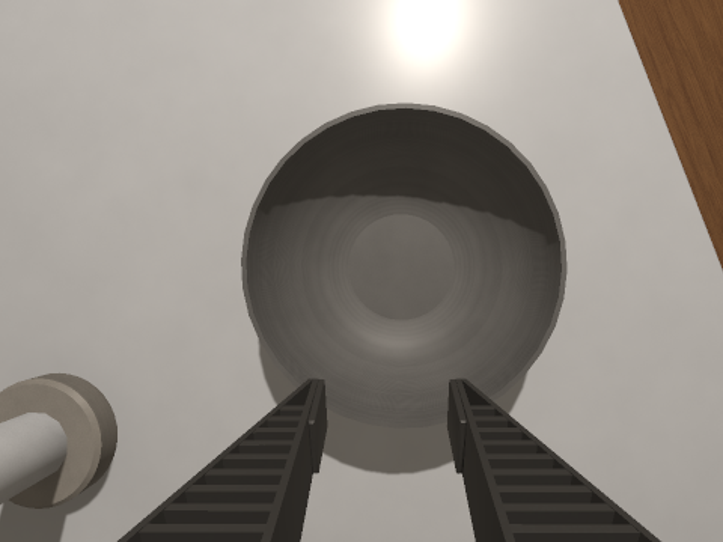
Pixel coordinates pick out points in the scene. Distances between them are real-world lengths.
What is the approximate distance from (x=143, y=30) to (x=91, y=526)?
1.199 feet

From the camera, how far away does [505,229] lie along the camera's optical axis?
0.894 feet

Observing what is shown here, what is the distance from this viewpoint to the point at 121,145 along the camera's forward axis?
1.053 ft

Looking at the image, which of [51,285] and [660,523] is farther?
[51,285]

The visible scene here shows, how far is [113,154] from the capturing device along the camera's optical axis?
321 mm

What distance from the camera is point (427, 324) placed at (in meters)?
0.294

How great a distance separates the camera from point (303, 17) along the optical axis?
31.0 cm

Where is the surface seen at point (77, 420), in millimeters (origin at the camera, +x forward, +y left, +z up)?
(300, 193, -102)

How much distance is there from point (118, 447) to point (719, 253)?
51.44 inches

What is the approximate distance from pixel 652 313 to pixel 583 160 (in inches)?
4.63

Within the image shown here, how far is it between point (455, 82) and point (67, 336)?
1.111ft

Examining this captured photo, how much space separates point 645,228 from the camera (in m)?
0.286

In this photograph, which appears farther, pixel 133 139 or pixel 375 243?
pixel 133 139

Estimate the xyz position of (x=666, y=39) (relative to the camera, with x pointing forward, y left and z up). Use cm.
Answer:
(104.5, -78.4, 59.3)

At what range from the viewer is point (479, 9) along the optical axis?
29.9 centimetres

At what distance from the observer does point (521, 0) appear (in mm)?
296
